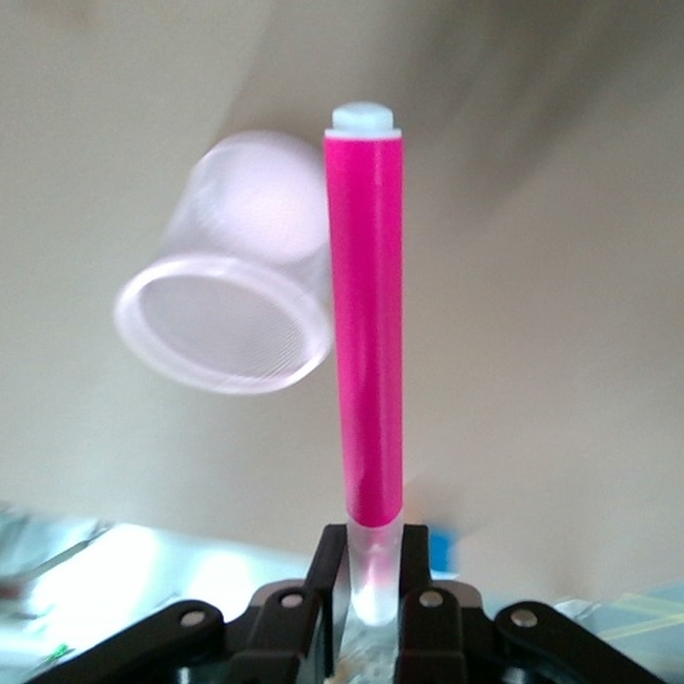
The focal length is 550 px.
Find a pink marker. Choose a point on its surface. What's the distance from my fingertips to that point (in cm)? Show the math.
Where the fingertips would meet: pixel (374, 557), depth ≈ 16.4 cm
Pink marker: pixel (362, 138), depth ≈ 10.2 cm
Ahead = object depth - fingertip depth = 10.2 - 16.4 = -6.2 cm
Right of the fingertips ≈ 0.2 cm
Down from the fingertips ≈ -10.1 cm
Straight-line distance = sqrt(ahead^2 + right^2 + down^2) = sqrt((-6.2)^2 + 0.2^2 + (-10.1)^2) = 11.9 cm
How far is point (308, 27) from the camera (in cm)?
23.5
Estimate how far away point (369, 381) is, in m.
0.125
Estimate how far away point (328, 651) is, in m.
0.127
